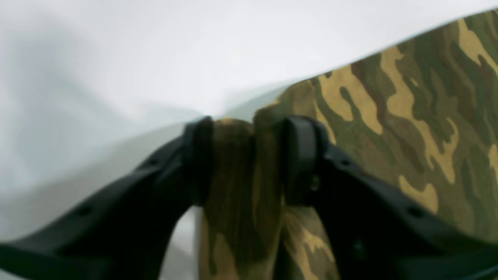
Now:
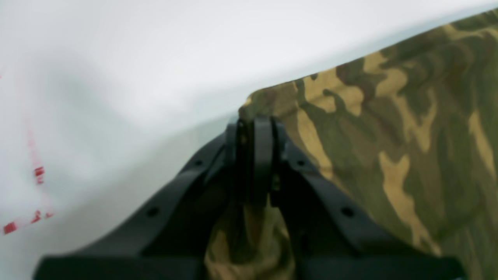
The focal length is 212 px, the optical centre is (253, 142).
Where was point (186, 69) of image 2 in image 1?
[127, 22]
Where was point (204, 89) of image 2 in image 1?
[154, 56]
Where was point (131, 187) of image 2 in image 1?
[35, 200]
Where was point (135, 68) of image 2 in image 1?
[41, 12]
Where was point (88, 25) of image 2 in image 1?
out of view
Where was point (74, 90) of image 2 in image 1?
out of view
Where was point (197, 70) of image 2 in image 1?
[144, 26]
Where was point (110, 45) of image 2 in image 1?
out of view
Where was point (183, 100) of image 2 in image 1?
[121, 70]
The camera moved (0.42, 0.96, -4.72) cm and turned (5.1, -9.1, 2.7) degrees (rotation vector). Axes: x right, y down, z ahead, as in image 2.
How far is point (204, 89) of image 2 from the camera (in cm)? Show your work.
In image 1: (154, 56)
Lens distortion: small
Without the rotation = (154, 56) rotated by (-5.1, 9.1, -2.7) degrees = (192, 85)
Shift in x = 192 − 204 = -12 px
Pixels from centre = 192 − 253 = -61 px
Depth = (focal length × move right − pixels from centre × move ahead) ÷ shift = (212 × 0.42 − (-61) × (-4.72)) ÷ (-12) = (89.04 − 287.92) ÷ (-12) = -198.88 ÷ (-12) = 16.6 cm
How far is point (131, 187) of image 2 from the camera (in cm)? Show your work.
In image 1: (35, 200)
Lens distortion: small
Without the rotation = (35, 200) rotated by (-5.1, 9.1, -2.7) degrees = (93, 220)
Shift in x = 93 − 131 = -38 px
Pixels from centre = 93 − 253 = -160 px
Depth = (focal length × move right − pixels from centre × move ahead) ÷ shift = (212 × 0.42 − (-160) × (-4.72)) ÷ (-38) = (89.04 − 755.2) ÷ (-38) = -666.16 ÷ (-38) = 17.5 cm
